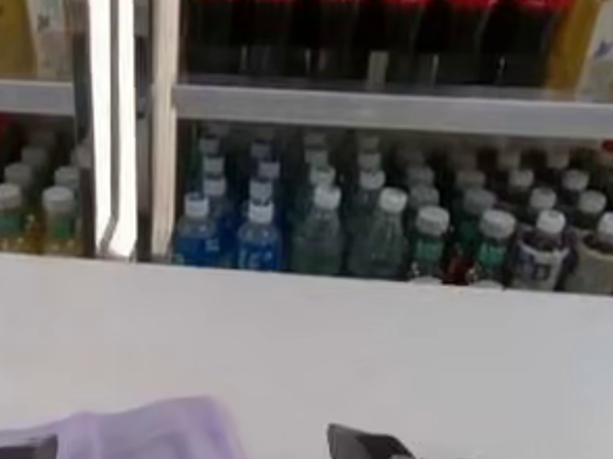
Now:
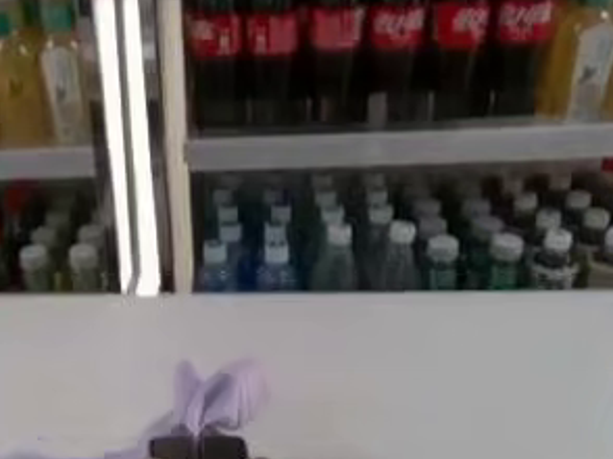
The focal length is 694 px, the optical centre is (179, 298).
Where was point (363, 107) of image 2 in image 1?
[364, 64]
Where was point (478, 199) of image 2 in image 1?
[473, 171]
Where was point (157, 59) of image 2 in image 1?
out of view
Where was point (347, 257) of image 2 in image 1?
[333, 222]
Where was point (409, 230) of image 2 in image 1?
[400, 198]
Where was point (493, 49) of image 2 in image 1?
[508, 12]
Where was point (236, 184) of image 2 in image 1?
[224, 134]
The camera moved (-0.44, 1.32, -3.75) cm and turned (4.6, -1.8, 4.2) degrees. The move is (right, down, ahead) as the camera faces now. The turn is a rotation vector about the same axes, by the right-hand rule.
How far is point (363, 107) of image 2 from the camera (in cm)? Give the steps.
Match in image 1: (364, 64)
Lens distortion: small
Without the rotation = (364, 64) rotated by (-4.6, 1.8, -4.2) degrees = (367, 109)
Shift in x = 367 - 363 = 4 px, too small to triangulate
Depth ~ 84.6 cm
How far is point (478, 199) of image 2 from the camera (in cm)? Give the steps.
Match in image 1: (473, 171)
Lens distortion: small
Without the rotation = (473, 171) rotated by (-4.6, 1.8, -4.2) degrees = (487, 205)
Shift in x = 487 - 478 = 9 px, too small to triangulate
Depth ~ 103.2 cm
